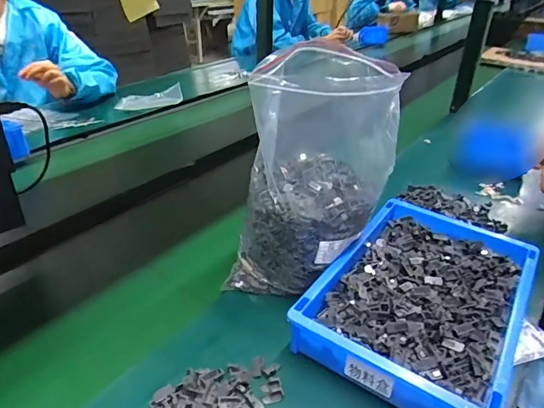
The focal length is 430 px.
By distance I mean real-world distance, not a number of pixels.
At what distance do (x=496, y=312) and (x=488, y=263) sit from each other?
0.095 m

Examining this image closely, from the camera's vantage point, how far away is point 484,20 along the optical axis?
3.364ft

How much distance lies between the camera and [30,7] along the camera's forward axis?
132.5cm

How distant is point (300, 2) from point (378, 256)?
6.351 ft

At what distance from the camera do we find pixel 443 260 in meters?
0.577

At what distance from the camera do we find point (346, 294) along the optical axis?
20.11 inches

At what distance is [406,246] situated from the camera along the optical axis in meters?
0.608

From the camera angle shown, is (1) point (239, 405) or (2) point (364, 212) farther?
(2) point (364, 212)

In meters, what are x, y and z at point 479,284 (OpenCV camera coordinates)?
(0.261, 0.101, 0.541)

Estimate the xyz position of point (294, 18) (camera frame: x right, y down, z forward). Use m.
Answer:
(0.113, -0.946, 2.196)

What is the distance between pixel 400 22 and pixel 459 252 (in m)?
2.255

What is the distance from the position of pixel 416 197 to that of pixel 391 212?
0.175 metres

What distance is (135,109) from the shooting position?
1.301 meters

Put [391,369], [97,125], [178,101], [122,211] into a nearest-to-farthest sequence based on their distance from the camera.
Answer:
[391,369]
[122,211]
[97,125]
[178,101]

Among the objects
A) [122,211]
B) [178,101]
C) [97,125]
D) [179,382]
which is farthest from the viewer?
[178,101]

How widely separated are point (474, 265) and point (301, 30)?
77.34 inches

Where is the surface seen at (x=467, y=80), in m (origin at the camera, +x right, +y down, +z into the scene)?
(0.502, -0.316, 1.103)

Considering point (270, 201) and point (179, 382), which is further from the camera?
point (270, 201)

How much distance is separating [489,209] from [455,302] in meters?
0.338

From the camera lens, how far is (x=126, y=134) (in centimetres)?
107.9

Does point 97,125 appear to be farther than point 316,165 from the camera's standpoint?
Yes

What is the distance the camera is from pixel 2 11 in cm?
121.3

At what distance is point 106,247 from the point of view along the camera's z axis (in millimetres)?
691
